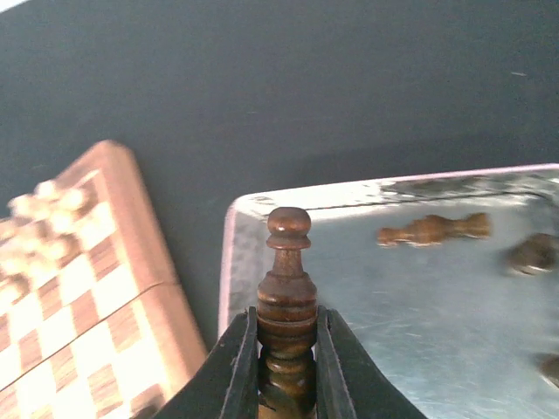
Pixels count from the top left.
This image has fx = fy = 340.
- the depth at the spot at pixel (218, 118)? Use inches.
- About 11.1 in.
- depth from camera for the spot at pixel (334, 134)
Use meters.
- 0.240 m.
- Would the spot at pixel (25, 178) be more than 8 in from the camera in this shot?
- yes
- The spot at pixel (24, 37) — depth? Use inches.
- It's about 17.4 in away.
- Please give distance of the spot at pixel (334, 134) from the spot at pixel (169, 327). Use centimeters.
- Looks like 17.2 cm.
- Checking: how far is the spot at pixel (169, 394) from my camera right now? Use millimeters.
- About 213 mm from the camera.
